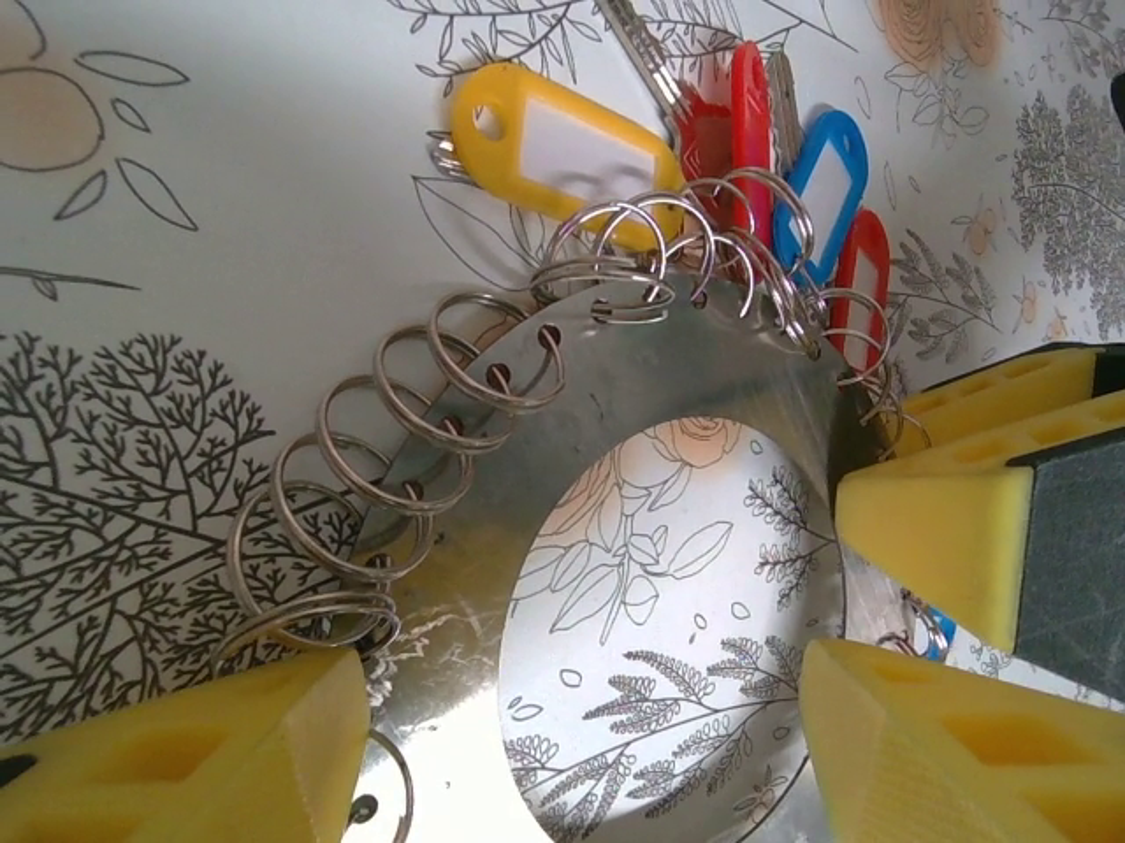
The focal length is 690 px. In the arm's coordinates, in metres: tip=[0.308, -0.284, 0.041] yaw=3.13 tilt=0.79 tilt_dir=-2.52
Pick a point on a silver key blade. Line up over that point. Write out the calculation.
Silver key blade: pixel (642, 48)
Spot straight below the gripper: (485, 628)
Offset right in the image ≈ 0.035 m
Offset up in the image ≈ 0.105 m
Image right, in the arm's axes = (cos(yaw), sin(yaw)) = (cos(3.13), sin(3.13)) = (-1.000, 0.012)
Image up, in the arm's axes = (-sin(yaw), cos(yaw)) = (-0.012, -1.000)
Move = offset right × image right + offset up × image up = 0.035 × (-1.000, 0.012) + 0.105 × (-0.012, -1.000) = (-0.036, -0.105) m
Target = tip + move = (0.308, -0.284) + (-0.036, -0.105) = (0.272, -0.389) m
Length of the move = √((-0.036)² + (-0.105)²) = 0.111 m
Lined up already (within 0.02 m)? 0.111 ≥ 0.02, so no
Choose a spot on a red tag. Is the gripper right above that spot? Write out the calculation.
Red tag: pixel (865, 255)
Spot straight below the gripper: (485, 628)
Offset right in the image ≈ 0.109 m
Offset up in the image ≈ 0.074 m
Image right, in the arm's axes = (cos(yaw), sin(yaw)) = (cos(3.13), sin(3.13)) = (-1.000, 0.012)
Image up, in the arm's axes = (-sin(yaw), cos(yaw)) = (-0.012, -1.000)
Move = offset right × image right + offset up × image up = 0.109 × (-1.000, 0.012) + 0.074 × (-0.012, -1.000) = (-0.110, -0.073) m
Target = tip + move = (0.308, -0.284) + (-0.110, -0.073) = (0.198, -0.357) m
Length of the move = √((-0.110)² + (-0.073)²) = 0.132 m
Lined up (within 0.02 m)? 0.132 ≥ 0.02, so no
